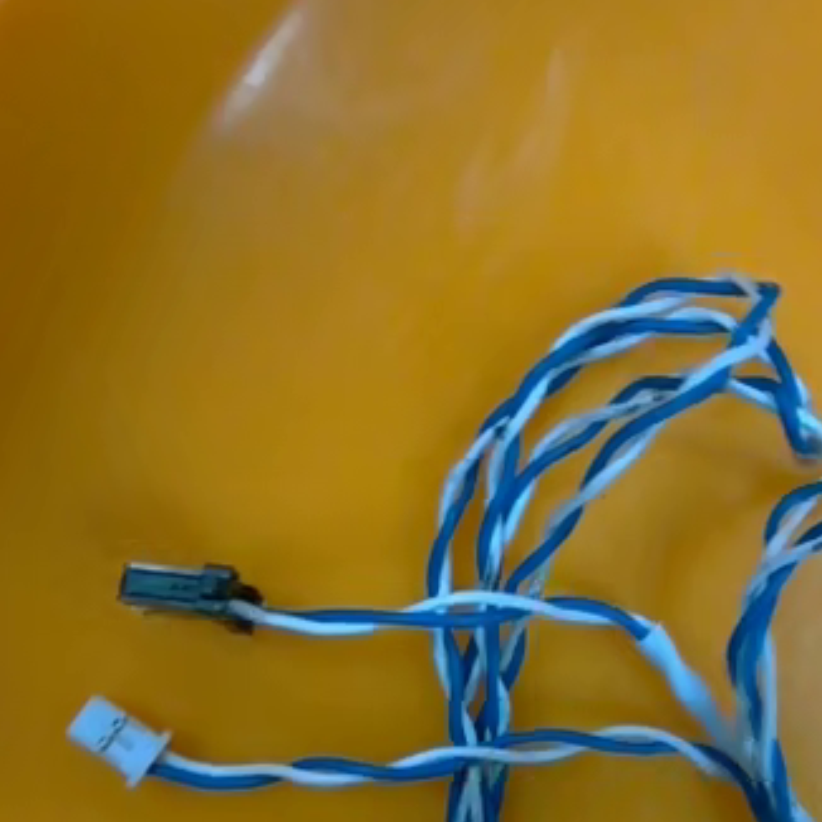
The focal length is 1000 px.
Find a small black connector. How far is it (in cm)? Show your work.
Location: (215, 586)
Opposite edges: (124, 575), (260, 604)
Span in pixels = sqrt((260 - 124)**2 + (604 - 575)**2) = 139 px
Real span ~ 1.3 cm
Depth = focal length * real span / span in pixels = 1000 * 1.3 / 139 = 9.4 cm
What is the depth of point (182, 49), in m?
0.091
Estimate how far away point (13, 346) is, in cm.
9.4
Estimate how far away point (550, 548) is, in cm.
9.7
